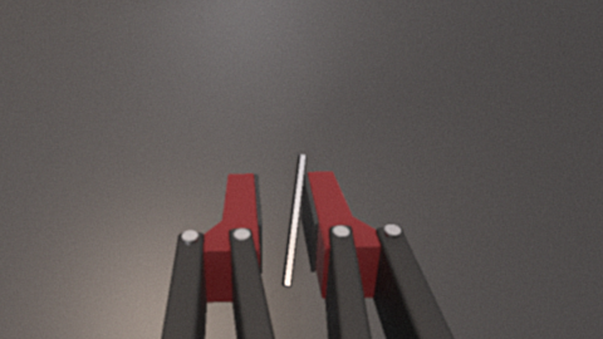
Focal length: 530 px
Depth-wise, along the approach, point 361,155 lies in front of the fingers by 5 cm.
Relative to where the gripper currently aims, point 574,1 lies 18 cm to the right and 3 cm up.
For the fingers to line up with point 361,155, the hand should shift 4 cm to the right.
